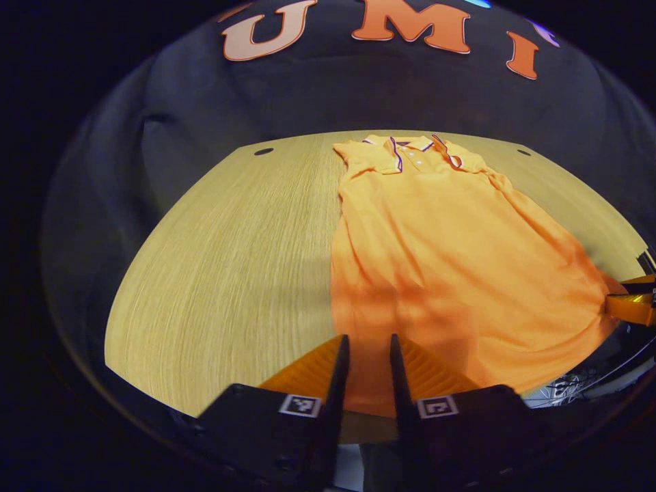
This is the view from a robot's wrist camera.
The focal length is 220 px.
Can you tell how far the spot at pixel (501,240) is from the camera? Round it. 19 cm.
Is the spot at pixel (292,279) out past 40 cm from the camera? no
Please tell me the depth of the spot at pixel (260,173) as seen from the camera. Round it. That's 42 cm.
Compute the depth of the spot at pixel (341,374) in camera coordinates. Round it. It's about 10 cm away.
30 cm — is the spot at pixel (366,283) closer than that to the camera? yes
